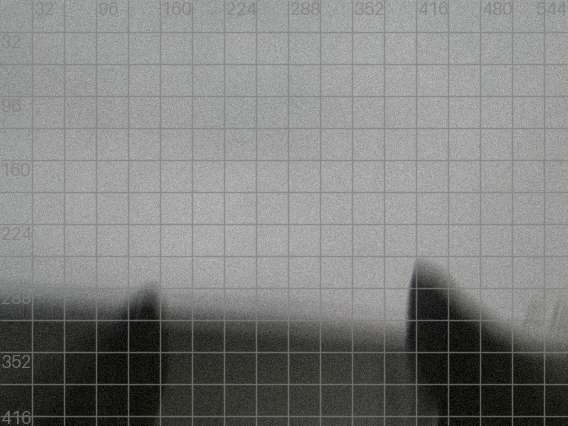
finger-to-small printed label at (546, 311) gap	0.363 metres
